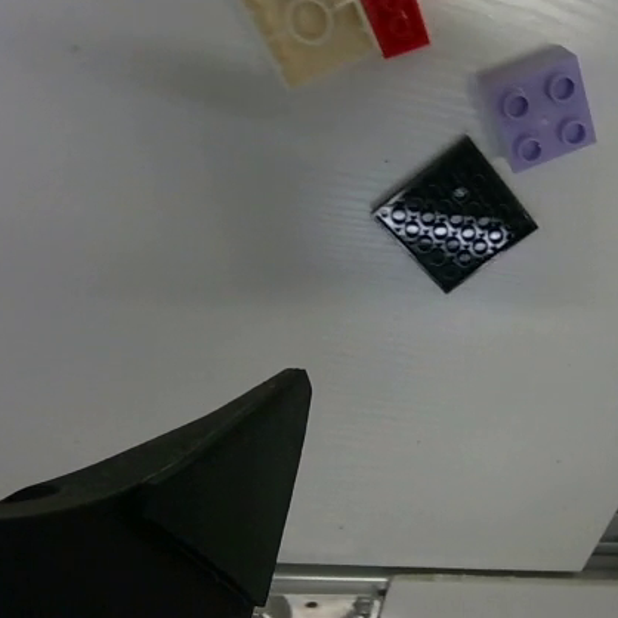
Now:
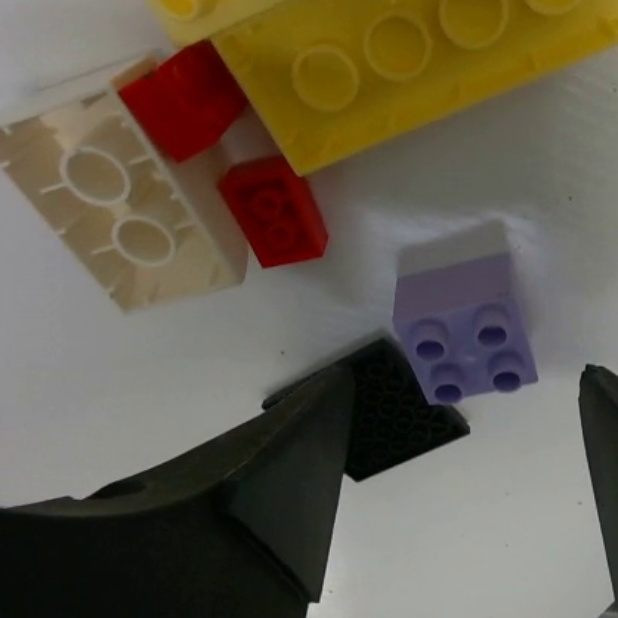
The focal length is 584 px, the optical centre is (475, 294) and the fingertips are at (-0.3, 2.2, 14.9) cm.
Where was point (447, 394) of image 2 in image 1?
[529, 152]
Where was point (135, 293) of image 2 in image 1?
[298, 69]
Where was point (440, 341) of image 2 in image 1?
[525, 97]
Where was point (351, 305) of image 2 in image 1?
[441, 105]
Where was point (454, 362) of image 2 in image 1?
[533, 126]
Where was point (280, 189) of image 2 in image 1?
out of view
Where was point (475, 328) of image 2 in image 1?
[550, 85]
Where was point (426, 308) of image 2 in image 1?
[509, 78]
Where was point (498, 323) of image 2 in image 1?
[568, 77]
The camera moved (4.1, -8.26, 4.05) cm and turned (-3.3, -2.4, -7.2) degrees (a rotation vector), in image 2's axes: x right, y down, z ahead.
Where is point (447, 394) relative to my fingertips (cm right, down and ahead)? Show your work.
In image 1: (529, 152)
Lens distortion: small
Without the rotation = (529, 152) rotated by (3.3, 2.4, 7.2) degrees = (575, 125)
Disparity in y = 125 - 394 = -269 px
Pixels from centre = 125 - 294 = -169 px
Depth = (focal length * move down - pixels from centre * move ahead) / disparity = (584 * (-8.26) - (-169) * 4.05) / (-269) = (-4823.84 - (-684.45)) / (-269) = -4139.39 / (-269) = 15.4 cm
Right of the camera = (x - centre x) * depth / focal length = (447 - 475) * 15.4 / 584 = -0.7 cm
Down from the camera = (y - centre y) * depth / focal length = (394 - 294) * 15.4 / 584 = 2.6 cm
Offset = (right, down, depth) - fingertips = (-0.7, 2.6, 15.4) - (-0.3, 2.2, 14.9) = (-0.4, 0.4, 0.5) cm
Between the fingers? yes
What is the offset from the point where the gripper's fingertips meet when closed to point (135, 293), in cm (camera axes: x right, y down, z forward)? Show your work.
In image 1: (298, 69)
Lens distortion: small
Without the rotation = (298, 69) rotated by (3.3, 2.4, 7.2) degrees = (352, 13)
Disparity in y = 13 - 293 = -280 px
Pixels from centre = 13 - 294 = -281 px
Depth = (focal length * move down - pixels from centre * move ahead) / disparity = (584 * (-8.26) - (-281) * 4.05) / (-280) = (-4823.84 - (-1138.05)) / (-280) = -3685.79 / (-280) = 13.2 cm
Right of the camera = (x - centre x) * depth / focal length = (135 - 475) * 13.2 / 584 = -7.7 cm
Down from the camera = (y - centre y) * depth / focal length = (293 - 294) * 13.2 / 584 = 0.0 cm
Offset = (right, down, depth) - fingertips = (-7.7, 0.0, 13.2) - (-0.3, 2.2, 14.9) = (-7.4, -2.2, -1.7) cm
Between the fingers? no
